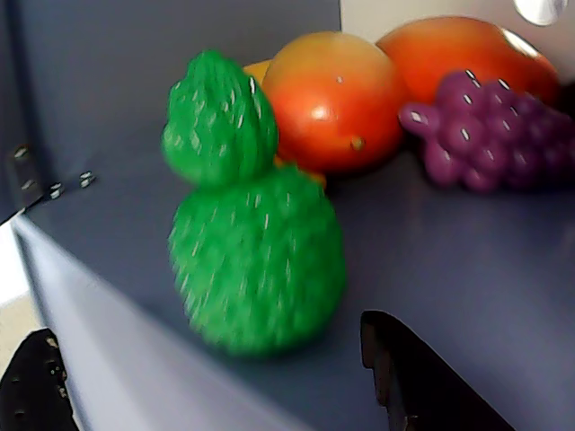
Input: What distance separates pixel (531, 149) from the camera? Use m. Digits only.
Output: 0.259
